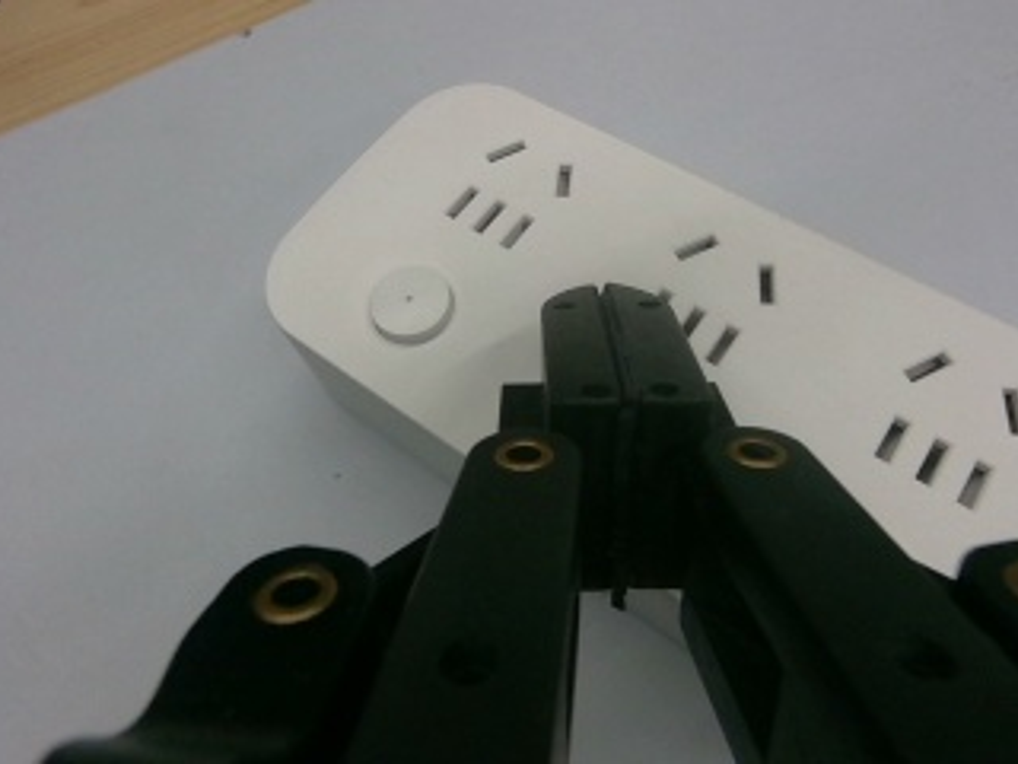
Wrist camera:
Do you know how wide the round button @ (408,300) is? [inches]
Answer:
0.5 in
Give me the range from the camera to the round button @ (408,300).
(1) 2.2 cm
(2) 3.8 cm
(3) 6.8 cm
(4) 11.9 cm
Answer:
4
